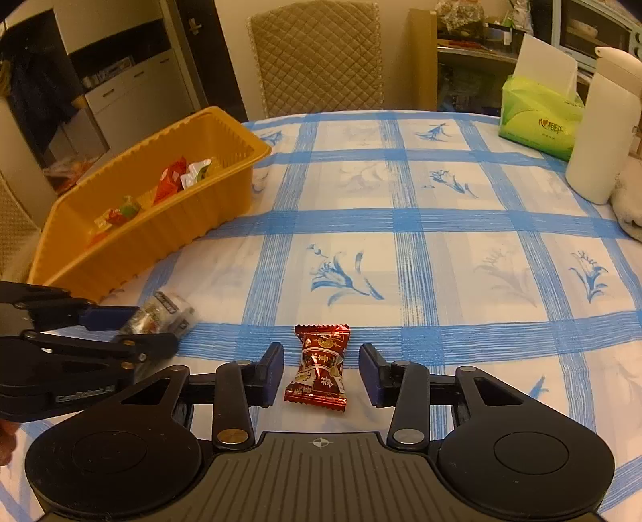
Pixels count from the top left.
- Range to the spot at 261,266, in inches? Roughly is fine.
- 9 in
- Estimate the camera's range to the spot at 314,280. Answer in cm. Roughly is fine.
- 22 cm
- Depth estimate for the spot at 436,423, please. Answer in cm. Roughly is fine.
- 14 cm
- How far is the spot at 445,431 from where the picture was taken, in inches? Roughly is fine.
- 6 in
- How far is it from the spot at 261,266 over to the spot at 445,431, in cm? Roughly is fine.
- 18 cm
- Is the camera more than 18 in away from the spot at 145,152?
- No
